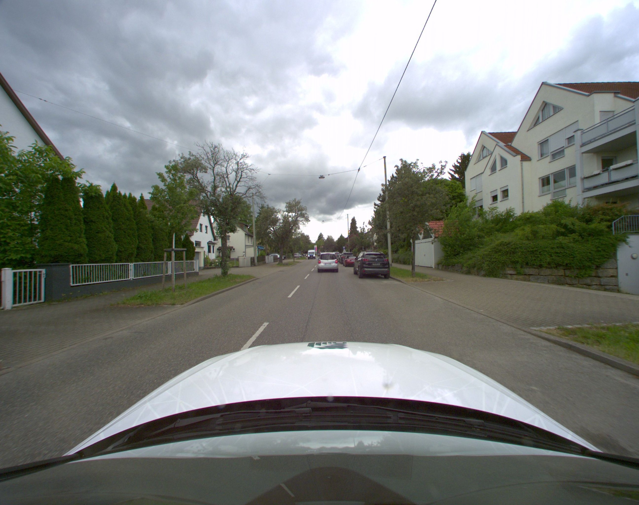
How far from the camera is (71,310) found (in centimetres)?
693

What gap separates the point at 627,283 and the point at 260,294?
17.0 m

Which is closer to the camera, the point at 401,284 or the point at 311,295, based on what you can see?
the point at 311,295

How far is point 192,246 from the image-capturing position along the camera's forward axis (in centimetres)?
1621

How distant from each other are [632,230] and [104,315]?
21617 mm

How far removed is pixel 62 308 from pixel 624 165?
24.7 meters

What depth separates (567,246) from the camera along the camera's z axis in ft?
38.2

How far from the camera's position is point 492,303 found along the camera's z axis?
6.86 meters

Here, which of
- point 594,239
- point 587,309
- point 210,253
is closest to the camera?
point 587,309

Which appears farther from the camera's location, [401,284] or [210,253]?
[210,253]

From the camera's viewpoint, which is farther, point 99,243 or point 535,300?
point 99,243

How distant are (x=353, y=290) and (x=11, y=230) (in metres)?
12.2

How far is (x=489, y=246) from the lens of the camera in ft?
45.3

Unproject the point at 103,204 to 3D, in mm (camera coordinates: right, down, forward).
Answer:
(-9223, -1912, 9996)

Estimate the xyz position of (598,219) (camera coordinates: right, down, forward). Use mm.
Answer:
(14083, -1603, 12243)

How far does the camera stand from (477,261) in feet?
44.6

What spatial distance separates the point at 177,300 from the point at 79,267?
4.39 meters

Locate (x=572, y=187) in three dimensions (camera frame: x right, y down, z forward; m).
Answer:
(16.43, -4.18, 15.84)

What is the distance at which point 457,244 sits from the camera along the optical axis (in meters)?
16.2

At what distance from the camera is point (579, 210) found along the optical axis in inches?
488

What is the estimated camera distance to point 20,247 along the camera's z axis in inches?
308

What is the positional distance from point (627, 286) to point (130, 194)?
2474 cm

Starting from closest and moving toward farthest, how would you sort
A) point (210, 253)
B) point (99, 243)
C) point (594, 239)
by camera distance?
1. point (99, 243)
2. point (594, 239)
3. point (210, 253)
